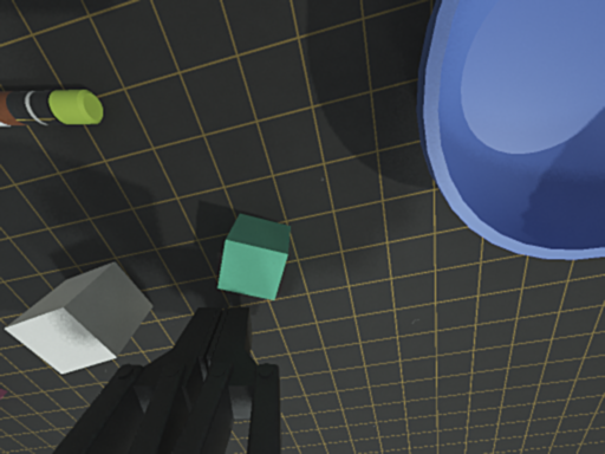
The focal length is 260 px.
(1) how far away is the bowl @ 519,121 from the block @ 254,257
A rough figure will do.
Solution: Going straight from the block @ 254,257 to the bowl @ 519,121 covers 10 centimeters.
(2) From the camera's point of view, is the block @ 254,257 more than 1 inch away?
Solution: yes
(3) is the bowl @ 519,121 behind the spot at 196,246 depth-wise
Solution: no
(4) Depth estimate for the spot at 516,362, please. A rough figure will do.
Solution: Looking through the camera, the spot at 516,362 is about 14 centimeters away.
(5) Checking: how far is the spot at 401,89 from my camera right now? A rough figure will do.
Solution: In this image, the depth of the spot at 401,89 is roughly 8 centimeters.
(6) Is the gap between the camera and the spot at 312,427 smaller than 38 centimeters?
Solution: yes
